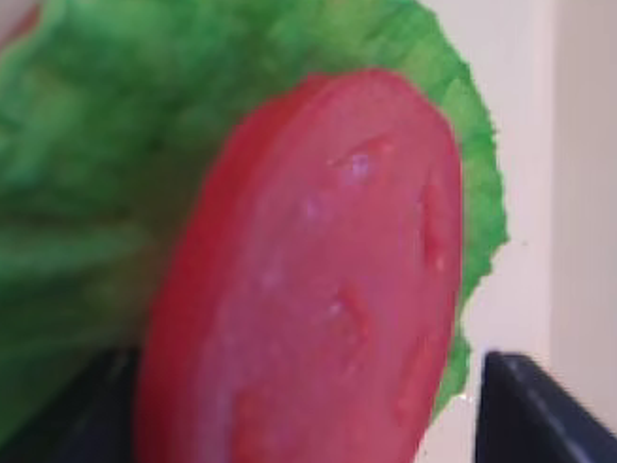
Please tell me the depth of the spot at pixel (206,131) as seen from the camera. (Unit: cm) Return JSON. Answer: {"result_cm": 13.2}
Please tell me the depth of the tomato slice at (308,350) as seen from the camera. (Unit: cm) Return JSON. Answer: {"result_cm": 12.0}
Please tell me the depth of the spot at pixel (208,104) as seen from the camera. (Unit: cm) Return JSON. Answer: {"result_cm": 13.1}
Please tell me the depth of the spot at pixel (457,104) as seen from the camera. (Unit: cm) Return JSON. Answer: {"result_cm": 16.6}
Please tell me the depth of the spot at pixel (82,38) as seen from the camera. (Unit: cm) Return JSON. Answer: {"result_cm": 11.3}
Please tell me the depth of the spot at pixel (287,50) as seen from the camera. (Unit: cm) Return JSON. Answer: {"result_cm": 13.7}
